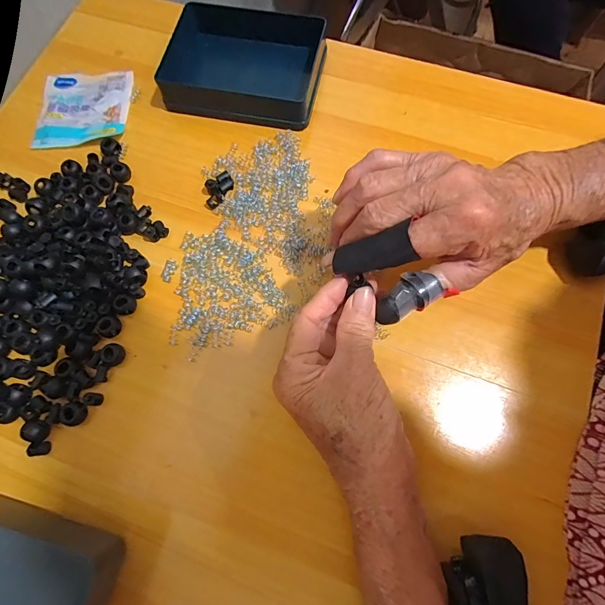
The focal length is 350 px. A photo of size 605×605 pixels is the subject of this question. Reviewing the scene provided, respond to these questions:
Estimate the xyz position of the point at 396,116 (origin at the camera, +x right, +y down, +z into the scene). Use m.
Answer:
(0.091, -0.181, 0.344)

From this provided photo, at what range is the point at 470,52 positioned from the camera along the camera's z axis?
27.48 inches

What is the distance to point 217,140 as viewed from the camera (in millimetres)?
340

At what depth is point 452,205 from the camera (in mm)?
188

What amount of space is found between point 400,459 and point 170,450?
0.560 ft

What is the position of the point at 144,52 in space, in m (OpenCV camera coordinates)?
(-0.172, -0.271, 0.381)

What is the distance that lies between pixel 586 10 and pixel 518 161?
799 mm

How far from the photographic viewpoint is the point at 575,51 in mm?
1070

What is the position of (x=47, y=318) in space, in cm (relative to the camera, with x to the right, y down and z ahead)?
(-20.7, 1.3, 28.0)

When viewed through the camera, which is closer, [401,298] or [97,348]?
[401,298]

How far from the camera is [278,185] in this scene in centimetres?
32.0

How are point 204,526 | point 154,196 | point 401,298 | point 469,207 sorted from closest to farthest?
point 469,207, point 401,298, point 204,526, point 154,196

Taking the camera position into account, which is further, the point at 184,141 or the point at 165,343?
the point at 184,141

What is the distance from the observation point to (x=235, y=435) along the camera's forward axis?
25.6 cm

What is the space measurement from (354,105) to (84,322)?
1.048 ft

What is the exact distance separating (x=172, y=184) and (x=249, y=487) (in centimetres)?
27.1

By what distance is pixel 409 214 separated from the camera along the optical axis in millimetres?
201

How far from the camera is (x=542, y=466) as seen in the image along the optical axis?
246 millimetres

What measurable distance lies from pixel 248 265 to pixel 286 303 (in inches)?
1.87

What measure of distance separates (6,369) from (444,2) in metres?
1.118

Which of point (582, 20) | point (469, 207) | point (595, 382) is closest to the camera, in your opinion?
point (469, 207)

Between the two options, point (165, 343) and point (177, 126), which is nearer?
point (165, 343)

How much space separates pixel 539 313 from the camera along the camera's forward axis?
0.281 meters
